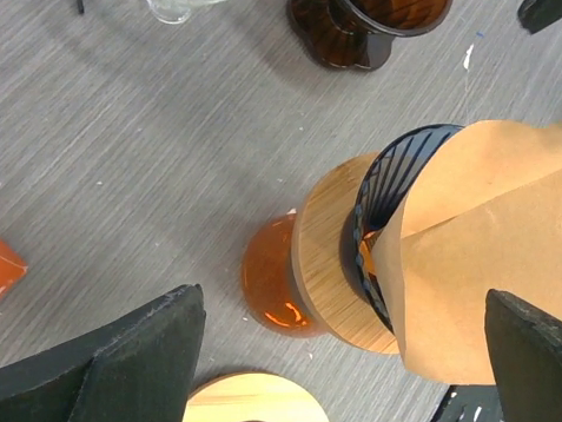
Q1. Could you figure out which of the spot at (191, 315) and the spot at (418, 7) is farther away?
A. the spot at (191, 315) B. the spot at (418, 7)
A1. B

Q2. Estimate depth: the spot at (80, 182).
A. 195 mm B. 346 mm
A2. B

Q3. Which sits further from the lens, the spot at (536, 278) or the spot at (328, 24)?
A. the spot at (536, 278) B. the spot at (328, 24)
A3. B

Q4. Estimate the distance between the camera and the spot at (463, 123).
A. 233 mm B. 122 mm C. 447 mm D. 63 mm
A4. C

